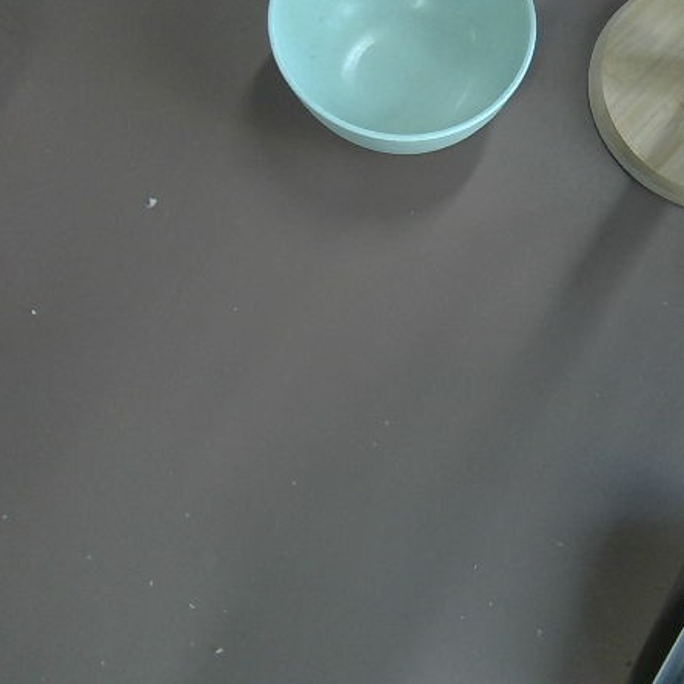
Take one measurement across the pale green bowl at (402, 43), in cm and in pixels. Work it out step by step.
Physical span: about 12.9 cm
Edges: (271, 48), (532, 48)
Span in pixels = 532 - 271 = 261 px
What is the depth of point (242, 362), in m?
0.367
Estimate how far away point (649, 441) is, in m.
0.368
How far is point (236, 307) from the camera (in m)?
0.374
